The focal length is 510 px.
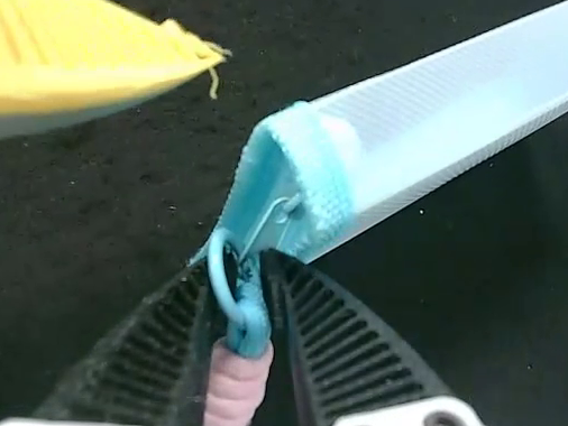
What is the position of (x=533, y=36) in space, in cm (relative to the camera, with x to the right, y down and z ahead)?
(8.1, -5.8, 16.4)

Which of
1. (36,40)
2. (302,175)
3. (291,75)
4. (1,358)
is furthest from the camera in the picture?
(291,75)

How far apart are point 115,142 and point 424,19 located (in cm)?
20.5

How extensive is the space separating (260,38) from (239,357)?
0.20 m

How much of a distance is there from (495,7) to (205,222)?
9.97 inches

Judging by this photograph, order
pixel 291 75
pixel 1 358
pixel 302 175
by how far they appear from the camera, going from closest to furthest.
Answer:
pixel 302 175 < pixel 1 358 < pixel 291 75

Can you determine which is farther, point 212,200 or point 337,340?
point 212,200

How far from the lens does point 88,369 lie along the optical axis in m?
0.09

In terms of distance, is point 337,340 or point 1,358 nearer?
point 337,340

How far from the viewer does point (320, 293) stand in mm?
112

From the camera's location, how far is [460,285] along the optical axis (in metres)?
0.25

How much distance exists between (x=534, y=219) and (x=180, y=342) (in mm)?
249

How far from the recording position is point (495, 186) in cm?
28.9

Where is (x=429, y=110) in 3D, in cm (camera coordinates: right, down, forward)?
(3.9, -2.8, 13.7)

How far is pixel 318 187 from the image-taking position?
0.386 feet

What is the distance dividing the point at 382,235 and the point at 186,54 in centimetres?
17.4

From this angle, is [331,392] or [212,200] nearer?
[331,392]

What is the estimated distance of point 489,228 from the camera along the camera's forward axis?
27.5 cm

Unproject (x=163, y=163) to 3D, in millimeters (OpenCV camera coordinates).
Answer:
(-55, -23, 233)

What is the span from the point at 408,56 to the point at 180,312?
0.24 m

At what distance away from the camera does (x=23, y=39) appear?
73 mm

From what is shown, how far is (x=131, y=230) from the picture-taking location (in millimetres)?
218

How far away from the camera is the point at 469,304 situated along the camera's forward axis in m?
0.25
